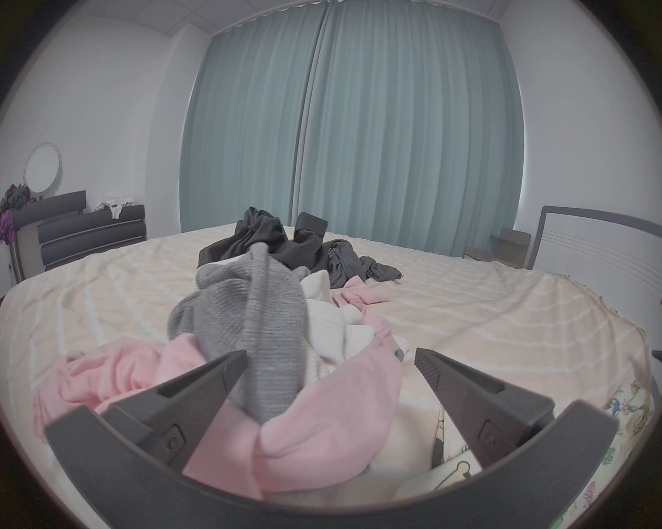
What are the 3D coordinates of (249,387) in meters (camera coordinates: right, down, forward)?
(-0.043, 0.067, 0.079)

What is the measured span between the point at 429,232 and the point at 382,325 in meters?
1.166

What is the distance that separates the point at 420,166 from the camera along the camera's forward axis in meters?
1.046

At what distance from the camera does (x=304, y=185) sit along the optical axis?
4.191 ft

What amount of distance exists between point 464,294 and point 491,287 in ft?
0.620

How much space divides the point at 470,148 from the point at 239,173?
1866 millimetres

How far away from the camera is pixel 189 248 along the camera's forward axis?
50.9 cm

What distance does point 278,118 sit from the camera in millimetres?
1163

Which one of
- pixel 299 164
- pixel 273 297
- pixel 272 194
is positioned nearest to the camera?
pixel 273 297

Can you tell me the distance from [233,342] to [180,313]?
0.081 m

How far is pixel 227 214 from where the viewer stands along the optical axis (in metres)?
1.548

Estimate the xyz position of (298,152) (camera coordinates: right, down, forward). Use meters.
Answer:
(-0.235, -0.845, 1.203)

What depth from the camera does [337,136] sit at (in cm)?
111.7

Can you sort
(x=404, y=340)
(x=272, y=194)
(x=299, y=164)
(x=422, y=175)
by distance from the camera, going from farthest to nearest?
(x=272, y=194) > (x=299, y=164) > (x=422, y=175) > (x=404, y=340)

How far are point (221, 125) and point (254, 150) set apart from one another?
1.822 ft

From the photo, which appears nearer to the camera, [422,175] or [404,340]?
[404,340]

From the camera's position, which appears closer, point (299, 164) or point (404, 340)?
point (404, 340)

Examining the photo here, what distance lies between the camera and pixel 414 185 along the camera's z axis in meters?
1.094

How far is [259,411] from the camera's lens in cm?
7.2

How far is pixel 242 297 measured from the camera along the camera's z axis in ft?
0.401

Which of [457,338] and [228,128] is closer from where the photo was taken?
[457,338]

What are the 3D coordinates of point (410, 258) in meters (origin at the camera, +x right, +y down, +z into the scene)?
(0.341, -0.024, 0.712)

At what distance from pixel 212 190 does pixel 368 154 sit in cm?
151.5
